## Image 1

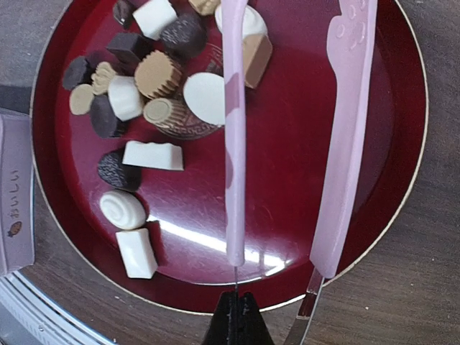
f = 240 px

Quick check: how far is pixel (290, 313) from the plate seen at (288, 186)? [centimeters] 9.8 cm.
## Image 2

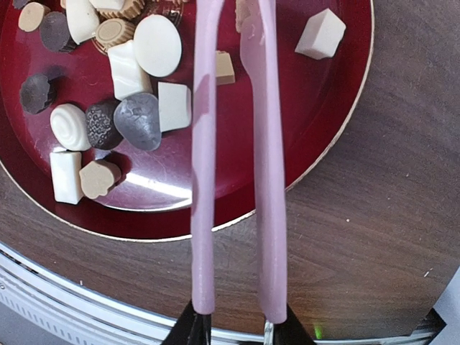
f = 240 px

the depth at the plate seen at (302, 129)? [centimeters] 15.1 cm.
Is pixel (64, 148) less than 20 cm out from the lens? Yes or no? Yes.
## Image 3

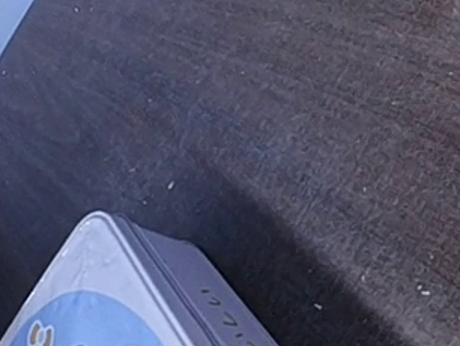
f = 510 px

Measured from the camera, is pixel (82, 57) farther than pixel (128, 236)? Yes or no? Yes.
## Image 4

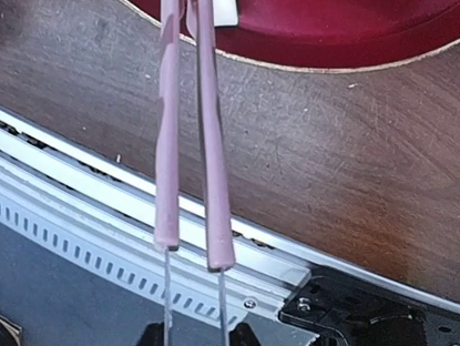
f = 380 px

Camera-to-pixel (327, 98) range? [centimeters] 21.8 cm.
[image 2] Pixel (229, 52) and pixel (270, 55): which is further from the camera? Pixel (229, 52).
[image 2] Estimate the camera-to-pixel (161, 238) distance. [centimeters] 14.4 cm.
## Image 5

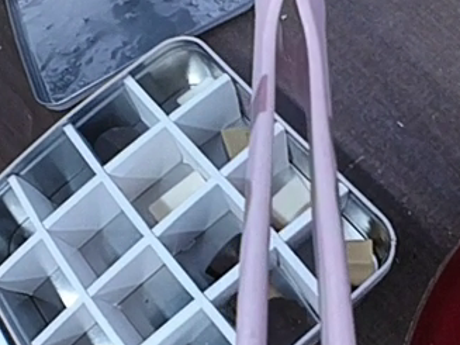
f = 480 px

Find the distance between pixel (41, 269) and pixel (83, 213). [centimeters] 4.6 cm.
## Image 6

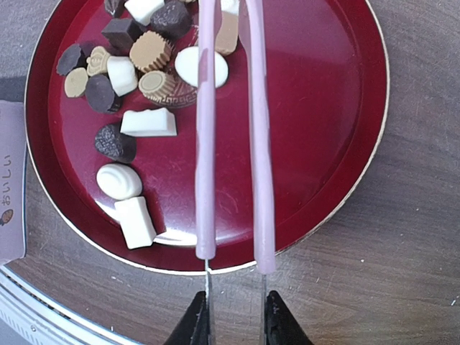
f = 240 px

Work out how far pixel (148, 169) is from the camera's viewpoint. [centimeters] 17.7 cm.
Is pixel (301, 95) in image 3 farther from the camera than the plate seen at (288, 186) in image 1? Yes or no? Yes.
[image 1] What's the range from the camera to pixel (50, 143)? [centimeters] 17.8 cm.
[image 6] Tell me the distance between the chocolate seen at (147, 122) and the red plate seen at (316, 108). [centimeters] 11.8 cm.
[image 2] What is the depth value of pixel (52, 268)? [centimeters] 18.5 cm.
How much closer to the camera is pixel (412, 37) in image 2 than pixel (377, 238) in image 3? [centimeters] 7.7 cm.
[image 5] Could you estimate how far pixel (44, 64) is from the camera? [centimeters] 36.2 cm.
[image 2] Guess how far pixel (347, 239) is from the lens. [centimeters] 17.7 cm.
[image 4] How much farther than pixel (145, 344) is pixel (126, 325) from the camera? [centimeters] 28.6 cm.
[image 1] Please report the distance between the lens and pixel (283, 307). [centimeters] 15.9 cm.
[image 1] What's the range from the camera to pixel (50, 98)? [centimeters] 17.6 cm.
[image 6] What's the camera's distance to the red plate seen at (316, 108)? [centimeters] 16.4 cm.
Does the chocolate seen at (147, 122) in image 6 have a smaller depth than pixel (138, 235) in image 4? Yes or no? Yes.
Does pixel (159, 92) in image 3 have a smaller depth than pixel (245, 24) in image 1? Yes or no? No.
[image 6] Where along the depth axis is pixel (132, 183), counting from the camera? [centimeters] 16.8 cm.
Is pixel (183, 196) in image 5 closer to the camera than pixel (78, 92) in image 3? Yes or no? Yes.
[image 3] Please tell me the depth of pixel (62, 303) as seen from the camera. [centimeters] 22.3 cm.
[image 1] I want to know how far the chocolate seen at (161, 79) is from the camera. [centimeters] 14.1 cm.
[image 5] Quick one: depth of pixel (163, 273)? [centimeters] 27.3 cm.
